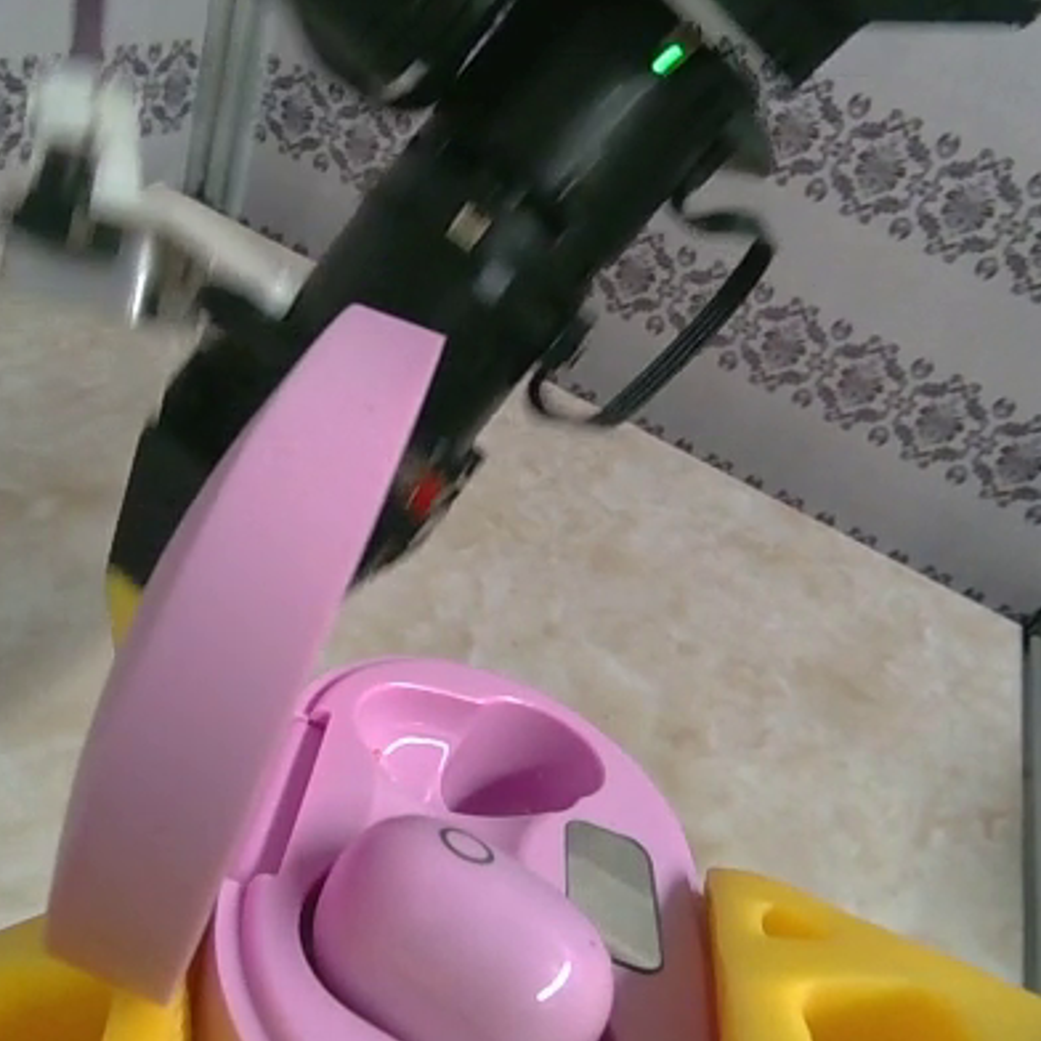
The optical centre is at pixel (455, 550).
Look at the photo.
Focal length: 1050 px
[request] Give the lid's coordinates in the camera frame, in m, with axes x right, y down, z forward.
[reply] (-0.012, 0.002, 0.060)
